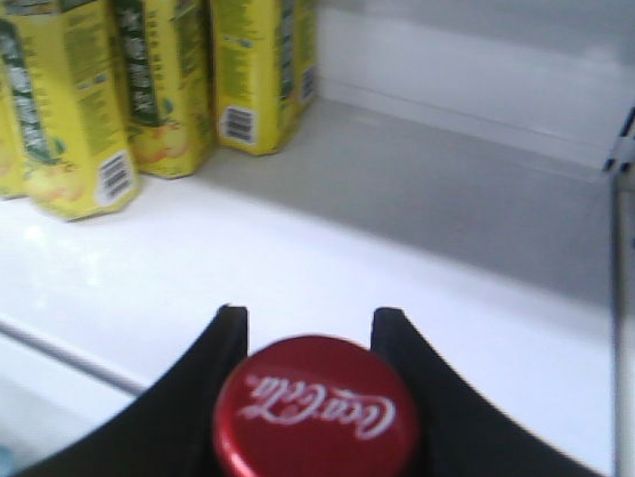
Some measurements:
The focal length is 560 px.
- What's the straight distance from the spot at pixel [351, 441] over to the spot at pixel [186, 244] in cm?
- 31.0 cm
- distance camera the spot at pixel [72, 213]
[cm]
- 36.5 cm
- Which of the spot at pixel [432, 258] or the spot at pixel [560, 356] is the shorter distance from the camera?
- the spot at pixel [560, 356]
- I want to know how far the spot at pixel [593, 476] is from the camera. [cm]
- 6.5 cm
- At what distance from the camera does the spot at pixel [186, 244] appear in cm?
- 37.0 cm
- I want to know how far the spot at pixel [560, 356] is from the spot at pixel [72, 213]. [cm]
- 30.9 cm
